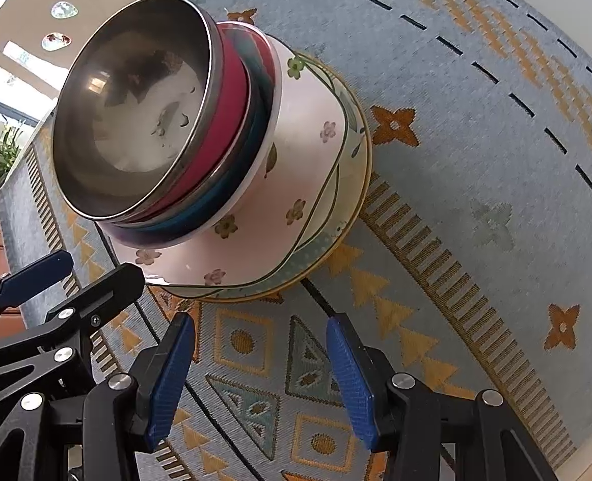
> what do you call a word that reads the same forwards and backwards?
a palindrome
> Is the gap between the camera and the spot at (161, 87) smaller than 9 centimeters?
No.
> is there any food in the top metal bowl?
no, there isn't
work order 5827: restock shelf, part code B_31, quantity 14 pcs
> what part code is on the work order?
the part code on the work order is B_31.
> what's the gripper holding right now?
nothing, it's empty
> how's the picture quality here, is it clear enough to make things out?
yes, it's fairly sharp with soft, even light, so things are easy to make out.
> What depth does the camera see the red bowl located at (221, 118) at? Round it. Answer in a sentence.
The camera is separated from the red bowl located at (221, 118) by 11 centimeters.
